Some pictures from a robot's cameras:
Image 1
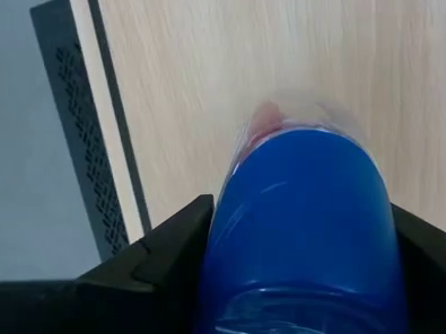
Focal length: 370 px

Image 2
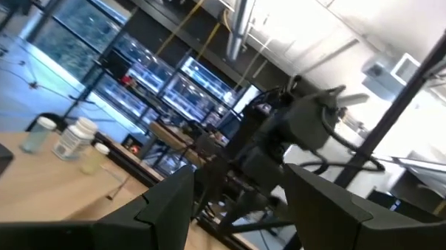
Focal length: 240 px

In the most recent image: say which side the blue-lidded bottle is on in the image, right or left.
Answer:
left
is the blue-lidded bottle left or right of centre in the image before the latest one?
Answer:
right
